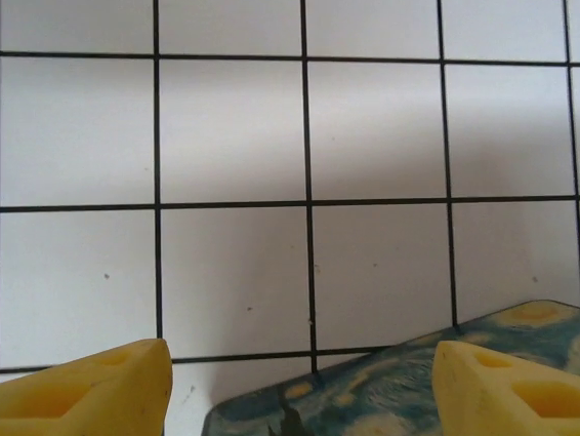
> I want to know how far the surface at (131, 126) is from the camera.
26.5 cm
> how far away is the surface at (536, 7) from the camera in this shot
29.5 cm
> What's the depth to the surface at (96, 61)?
26.5 cm
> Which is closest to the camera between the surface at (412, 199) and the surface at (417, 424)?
the surface at (417, 424)
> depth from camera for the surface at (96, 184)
26.2 cm
